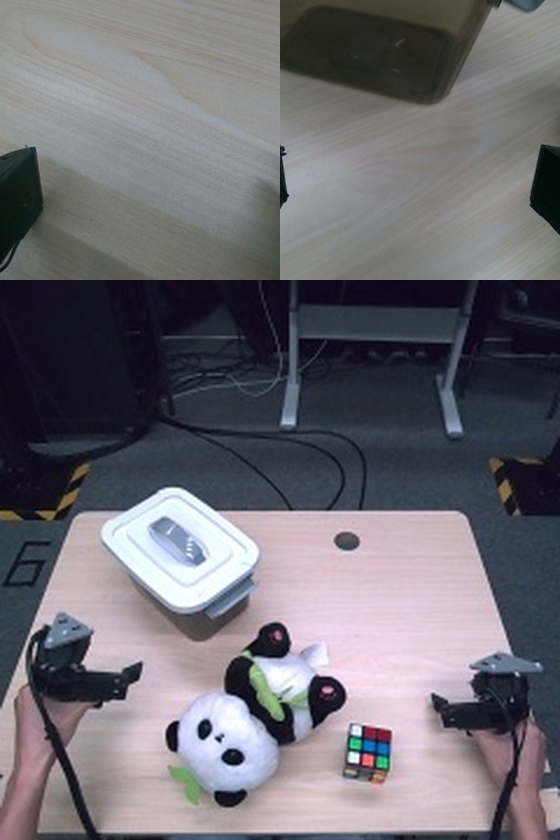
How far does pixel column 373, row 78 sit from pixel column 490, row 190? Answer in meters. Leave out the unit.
0.141
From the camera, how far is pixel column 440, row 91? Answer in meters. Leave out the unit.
0.242
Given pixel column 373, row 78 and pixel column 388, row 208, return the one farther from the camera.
pixel column 373, row 78
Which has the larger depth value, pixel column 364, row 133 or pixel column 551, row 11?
pixel column 551, row 11
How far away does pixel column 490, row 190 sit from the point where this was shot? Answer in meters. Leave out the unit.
0.210
